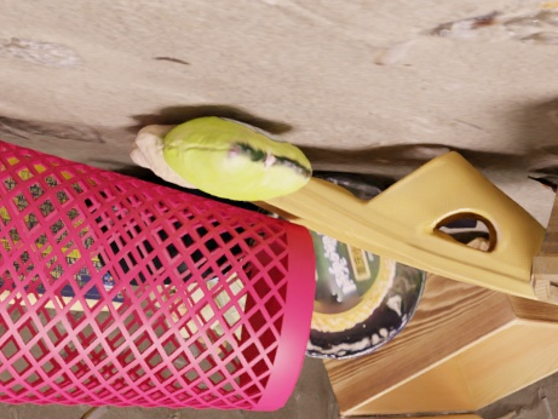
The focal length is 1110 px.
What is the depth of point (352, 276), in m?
0.812
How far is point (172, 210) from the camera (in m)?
0.793
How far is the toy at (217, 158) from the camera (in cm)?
67.3
